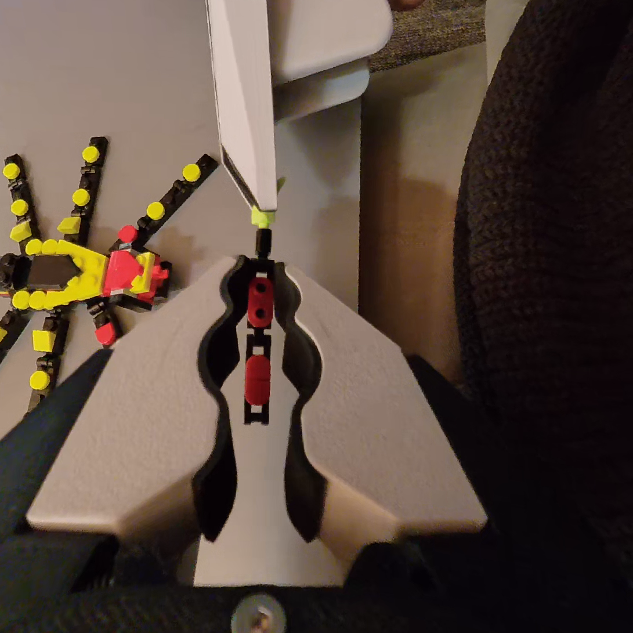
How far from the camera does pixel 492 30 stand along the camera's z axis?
0.816ft

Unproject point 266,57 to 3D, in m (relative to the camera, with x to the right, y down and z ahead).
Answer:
(-0.016, -0.077, 0.136)

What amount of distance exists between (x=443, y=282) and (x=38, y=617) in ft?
0.567

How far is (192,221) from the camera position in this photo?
0.211m

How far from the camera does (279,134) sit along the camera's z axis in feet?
0.716

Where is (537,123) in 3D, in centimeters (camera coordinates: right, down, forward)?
(7.4, -6.6, 16.8)

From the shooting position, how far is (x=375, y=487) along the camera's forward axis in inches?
2.79

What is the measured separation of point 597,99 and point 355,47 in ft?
0.264

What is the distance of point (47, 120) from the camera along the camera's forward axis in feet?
0.782

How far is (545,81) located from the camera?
0.171m

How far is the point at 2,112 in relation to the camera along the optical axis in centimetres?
24.4

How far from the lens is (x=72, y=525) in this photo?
2.40 inches

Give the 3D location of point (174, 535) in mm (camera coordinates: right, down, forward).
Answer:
(-21, 32, 67)

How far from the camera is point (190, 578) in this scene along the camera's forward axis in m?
0.161
